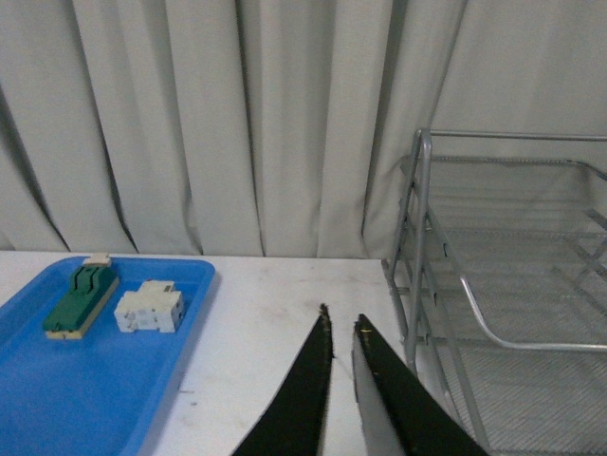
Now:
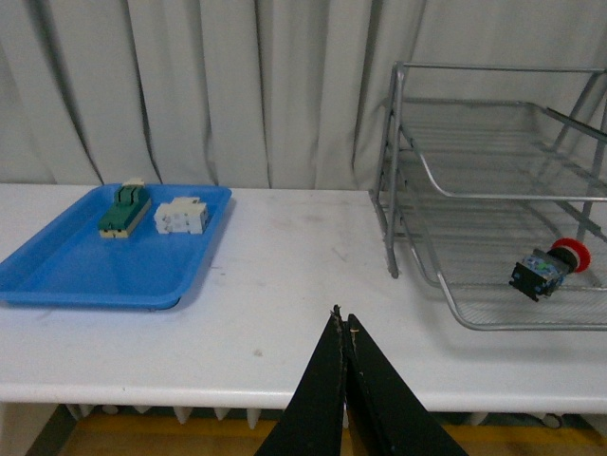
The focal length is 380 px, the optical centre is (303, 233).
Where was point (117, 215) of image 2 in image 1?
[68, 310]
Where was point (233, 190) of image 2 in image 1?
[219, 262]
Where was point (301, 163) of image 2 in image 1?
[299, 231]
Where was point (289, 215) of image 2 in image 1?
[285, 298]
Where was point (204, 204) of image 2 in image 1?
[178, 293]
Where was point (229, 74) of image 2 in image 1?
[210, 132]
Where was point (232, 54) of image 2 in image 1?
[213, 109]
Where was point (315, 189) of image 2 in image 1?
[317, 258]
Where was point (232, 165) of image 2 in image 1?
[218, 233]
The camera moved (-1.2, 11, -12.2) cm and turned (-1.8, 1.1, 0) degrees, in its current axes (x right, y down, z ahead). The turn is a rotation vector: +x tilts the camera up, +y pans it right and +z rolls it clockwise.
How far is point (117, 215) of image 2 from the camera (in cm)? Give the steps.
In image 1: (68, 310)
Lens distortion: small
With the camera's turn undone = (68, 310) rotated by (1.8, -1.1, 0) degrees = (59, 299)
Shift in y = 299 - 215 = 84 px
Pixels from centre = 299 - 233 = 66 px
Depth = (focal length × move down - pixels from centre × move ahead) / shift = (380 × 11 - 66 × (-12.2)) / 84 = (4180 - (-805.2)) / 84 = 4985.2 / 84 = 59.3 cm
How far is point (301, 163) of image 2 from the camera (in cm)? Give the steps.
In image 1: (299, 231)
Lens distortion: small
With the camera's turn undone = (299, 231) rotated by (1.8, -1.1, 0) degrees = (292, 219)
Shift in y = 219 - 163 = 56 px
Pixels from centre = 219 - 233 = -14 px
Depth = (focal length × move down - pixels from centre × move ahead) / shift = (380 × 11 - (-14) × (-12.2)) / 56 = (4180 - 170.8) / 56 = 4009.2 / 56 = 71.6 cm
